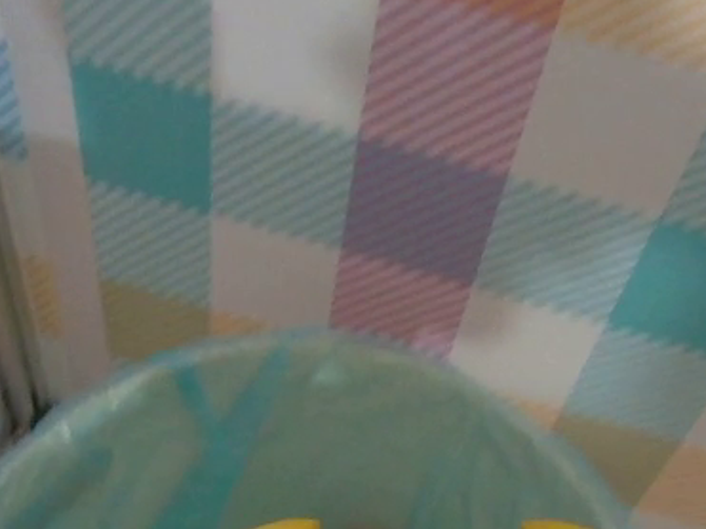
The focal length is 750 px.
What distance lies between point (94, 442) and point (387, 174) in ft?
0.70

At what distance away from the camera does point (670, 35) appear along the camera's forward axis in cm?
34.2

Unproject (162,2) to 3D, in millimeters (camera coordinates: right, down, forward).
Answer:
(-100, -139, 407)

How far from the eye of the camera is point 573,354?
48.6cm

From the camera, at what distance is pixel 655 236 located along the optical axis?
412 millimetres

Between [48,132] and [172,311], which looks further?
[172,311]

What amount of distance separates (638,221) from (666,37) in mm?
107

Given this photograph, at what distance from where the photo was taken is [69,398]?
26.44 inches

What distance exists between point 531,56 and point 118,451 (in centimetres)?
26.9

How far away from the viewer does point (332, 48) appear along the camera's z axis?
396mm

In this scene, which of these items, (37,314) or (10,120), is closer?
(10,120)

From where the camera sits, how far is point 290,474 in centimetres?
40.1

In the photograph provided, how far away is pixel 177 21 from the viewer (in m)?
0.41

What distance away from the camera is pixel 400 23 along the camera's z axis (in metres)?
0.38

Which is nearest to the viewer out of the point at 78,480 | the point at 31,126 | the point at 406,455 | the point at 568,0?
the point at 78,480

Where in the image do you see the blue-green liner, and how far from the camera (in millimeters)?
[103,465], 332 millimeters

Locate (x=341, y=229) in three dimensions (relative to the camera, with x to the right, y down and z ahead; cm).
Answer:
(-0.6, -2.2, 47.1)

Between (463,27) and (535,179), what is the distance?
0.09 meters
